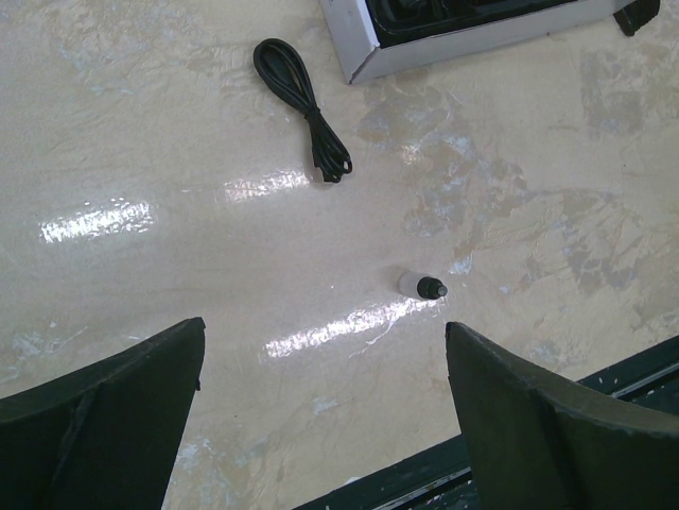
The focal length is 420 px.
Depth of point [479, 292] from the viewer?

356 millimeters.

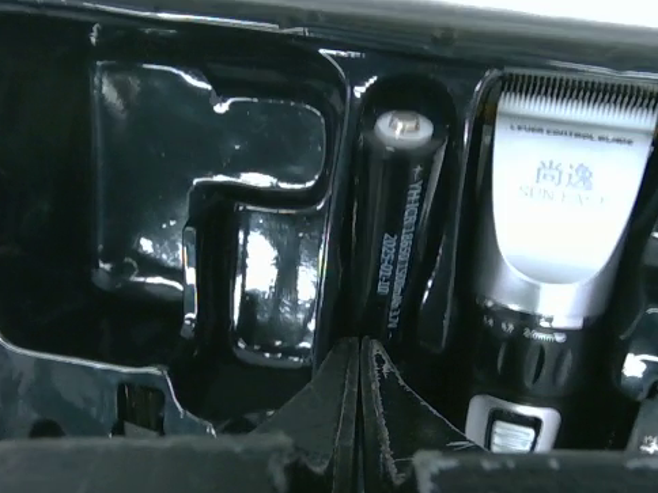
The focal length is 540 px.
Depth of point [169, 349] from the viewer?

167 millimeters.

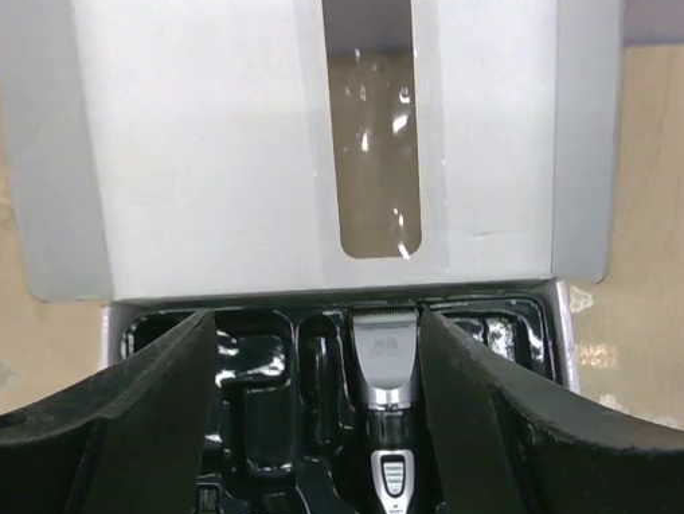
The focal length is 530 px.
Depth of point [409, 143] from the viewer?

274 millimeters.

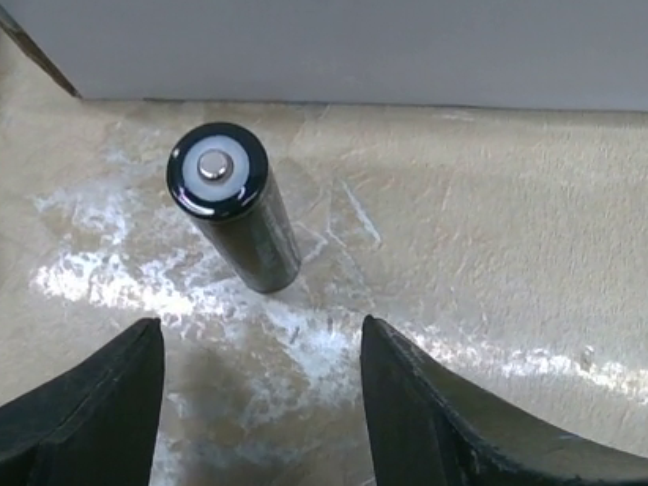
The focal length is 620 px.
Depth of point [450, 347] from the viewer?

161 millimeters.

